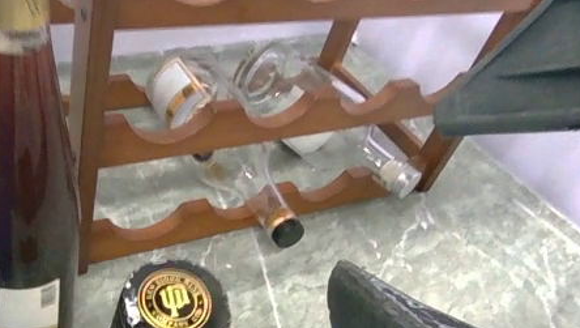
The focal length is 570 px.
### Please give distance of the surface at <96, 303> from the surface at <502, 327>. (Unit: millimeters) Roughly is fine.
The 3D distance between the surface at <96, 303> and the surface at <502, 327> comes to 379 mm.

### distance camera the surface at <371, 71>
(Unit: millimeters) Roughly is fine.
The camera sees the surface at <371, 71> at a depth of 915 mm.

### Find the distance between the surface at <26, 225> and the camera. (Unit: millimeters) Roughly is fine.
The surface at <26, 225> lies at roughly 287 mm from the camera.

